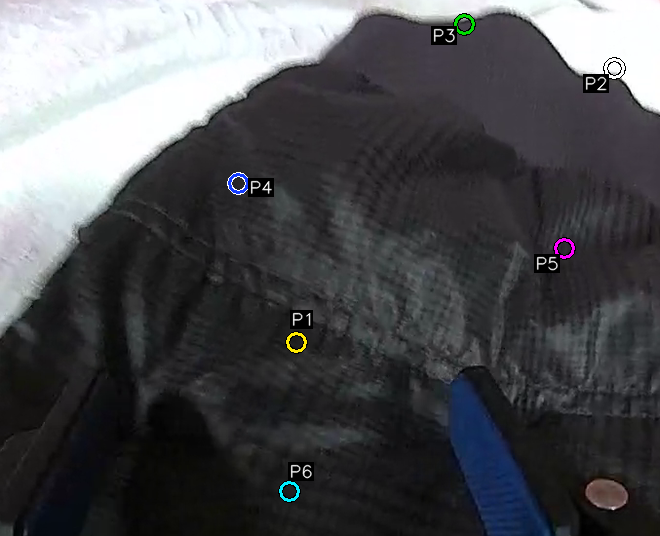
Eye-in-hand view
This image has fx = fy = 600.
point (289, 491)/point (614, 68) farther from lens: point (614, 68)
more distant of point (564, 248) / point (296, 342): point (564, 248)
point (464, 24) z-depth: 25.0 cm
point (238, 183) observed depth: 16.0 cm
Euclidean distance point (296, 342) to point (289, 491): 3.5 cm
